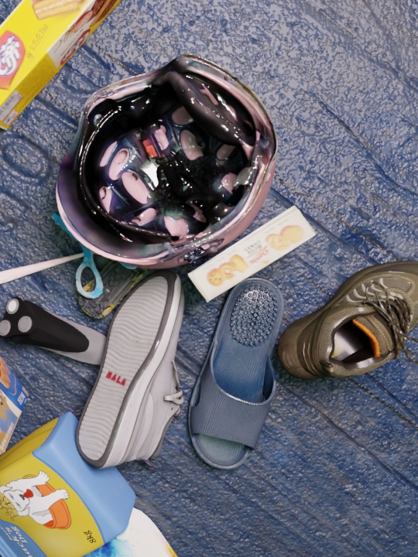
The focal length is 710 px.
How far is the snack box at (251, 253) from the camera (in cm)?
85.5
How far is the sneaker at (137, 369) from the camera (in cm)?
91.4
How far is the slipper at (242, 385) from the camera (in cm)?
91.4
